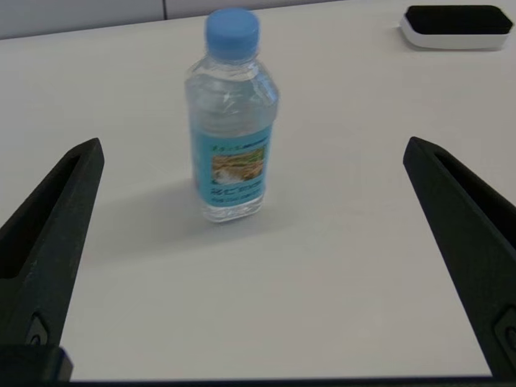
Given the light-blue cap at [232, 22] and the bottle, the object that is smaller in reality is the light-blue cap.
Vertical direction of the light-blue cap at [232, 22] from the bottle in the frame: up
